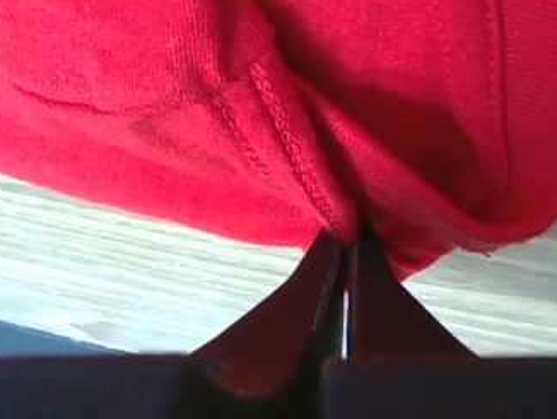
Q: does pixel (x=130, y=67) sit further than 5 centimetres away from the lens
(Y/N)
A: Y
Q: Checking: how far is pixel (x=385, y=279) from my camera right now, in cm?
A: 10.7 centimetres, roughly.
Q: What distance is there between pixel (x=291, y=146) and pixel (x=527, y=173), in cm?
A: I'd say 4.1 centimetres.
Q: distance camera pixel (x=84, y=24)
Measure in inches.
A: Estimated at 4.3 inches.
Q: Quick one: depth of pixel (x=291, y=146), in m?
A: About 0.117 metres from the camera.
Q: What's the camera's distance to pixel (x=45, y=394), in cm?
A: I'd say 3.5 centimetres.
